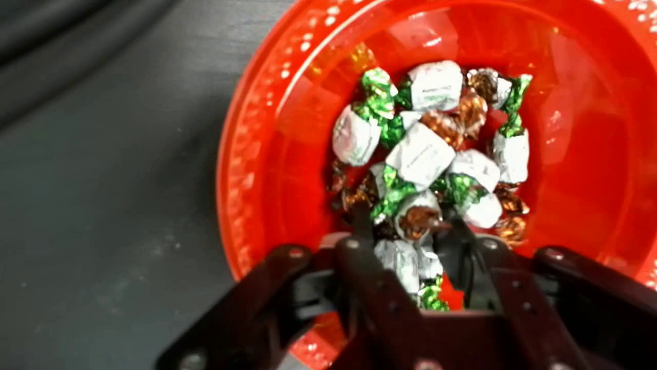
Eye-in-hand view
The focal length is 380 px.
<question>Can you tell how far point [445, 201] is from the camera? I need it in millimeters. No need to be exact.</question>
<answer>165 mm</answer>
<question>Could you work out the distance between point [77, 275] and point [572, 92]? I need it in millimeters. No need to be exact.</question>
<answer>209 mm</answer>
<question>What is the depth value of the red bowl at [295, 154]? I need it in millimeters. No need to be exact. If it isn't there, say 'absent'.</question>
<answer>148 mm</answer>
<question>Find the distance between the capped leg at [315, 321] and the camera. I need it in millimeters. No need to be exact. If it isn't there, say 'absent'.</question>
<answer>absent</answer>
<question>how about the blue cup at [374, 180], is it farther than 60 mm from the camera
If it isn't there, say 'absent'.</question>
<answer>absent</answer>
